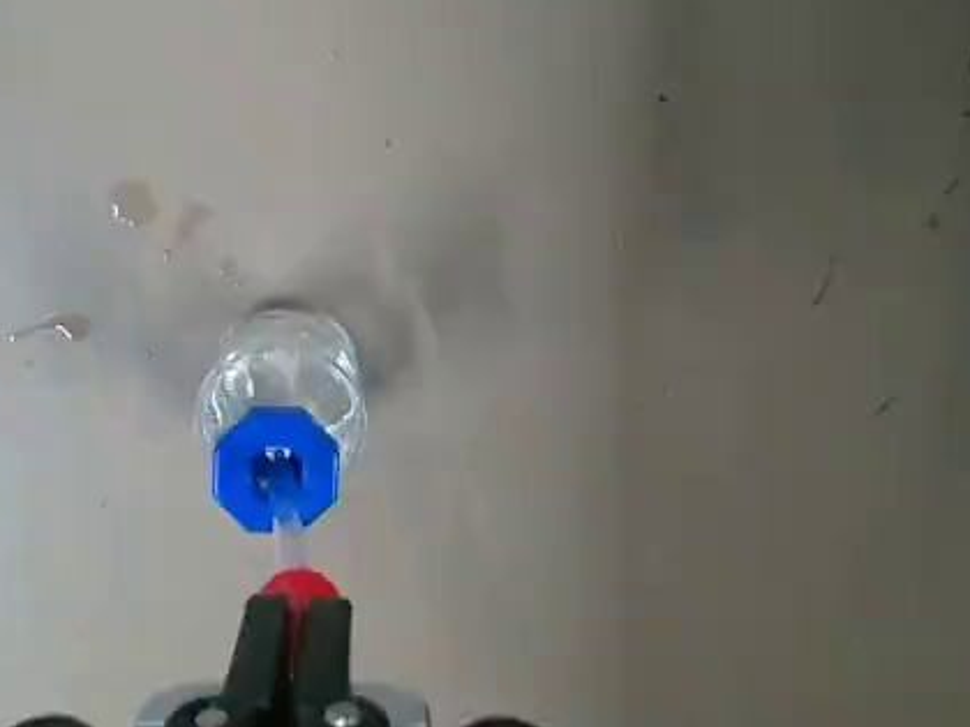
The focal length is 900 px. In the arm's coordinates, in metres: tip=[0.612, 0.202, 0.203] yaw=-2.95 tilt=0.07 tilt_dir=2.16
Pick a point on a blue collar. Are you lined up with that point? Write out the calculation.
Blue collar: at (280, 467)
Spot straight below the gripper: (312, 467)
Error right in the image ~ -0.009 m
Error up in the image ~ 0.000 m
Image right, in the arm's axes = (cos(yaw), sin(yaw)) = (cos(-2.95), sin(-2.95)) = (-0.982, -0.190)
Image up, in the arm's axes = (-sin(yaw), cos(yaw)) = (0.190, -0.982)
Move = error right * image right + error up * image up = -0.009 * (-0.982, -0.190) + 0.000 * (0.190, -0.982) = (0.009, 0.002) m
Target = tip + move = (0.612, 0.202) + (0.009, 0.002) = (0.621, 0.204) m
Length of the move = sqrt(0.009**2 + 0.002**2) = 0.009 m
Lined up (within 0.02 m)? 0.009 < 0.02, so yes
